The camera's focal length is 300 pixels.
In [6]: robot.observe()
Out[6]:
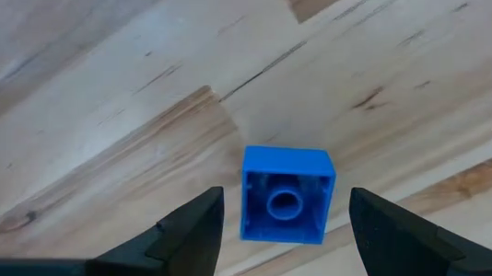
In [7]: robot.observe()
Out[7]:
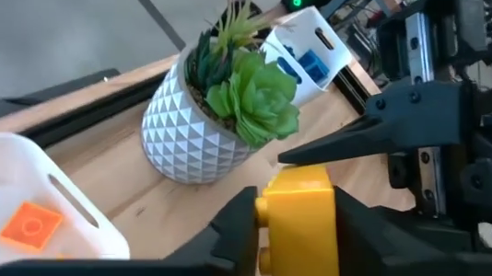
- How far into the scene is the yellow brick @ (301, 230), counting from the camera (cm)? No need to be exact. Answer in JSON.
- {"answer_cm": 8}
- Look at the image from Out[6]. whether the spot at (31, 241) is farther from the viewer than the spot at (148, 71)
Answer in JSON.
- {"answer": true}
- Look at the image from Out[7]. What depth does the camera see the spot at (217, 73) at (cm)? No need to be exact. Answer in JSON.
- {"answer_cm": 27}
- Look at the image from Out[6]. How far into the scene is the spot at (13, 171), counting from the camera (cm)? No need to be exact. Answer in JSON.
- {"answer_cm": 13}
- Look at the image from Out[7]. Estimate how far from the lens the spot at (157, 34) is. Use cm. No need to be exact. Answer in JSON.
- {"answer_cm": 170}
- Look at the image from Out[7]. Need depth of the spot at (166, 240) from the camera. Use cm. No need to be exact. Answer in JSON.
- {"answer_cm": 33}
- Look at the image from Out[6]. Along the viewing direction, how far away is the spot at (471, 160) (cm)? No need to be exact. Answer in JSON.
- {"answer_cm": 12}
